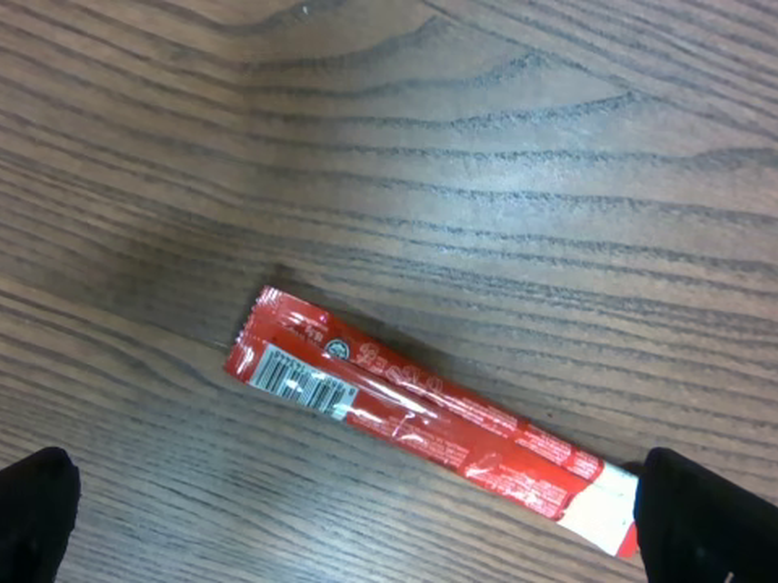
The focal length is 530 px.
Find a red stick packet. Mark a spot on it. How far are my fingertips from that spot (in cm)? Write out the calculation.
Where the fingertips would meet: at (343, 478), depth ≈ 9.5 cm
Red stick packet: at (441, 423), depth ≈ 17.2 cm
Ahead = object depth - fingertip depth = 17.2 - 9.5 = 7.7 cm
Right of the fingertips ≈ 3.1 cm
Down from the fingertips ≈ 0.9 cm
Distance = sqrt(ahead^2 + right^2 + down^2) = sqrt(7.7^2 + 3.1^2 + 0.9^2) = 8.3 cm
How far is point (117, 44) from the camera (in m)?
0.16
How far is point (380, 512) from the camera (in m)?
0.19
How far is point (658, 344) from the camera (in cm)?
17.6
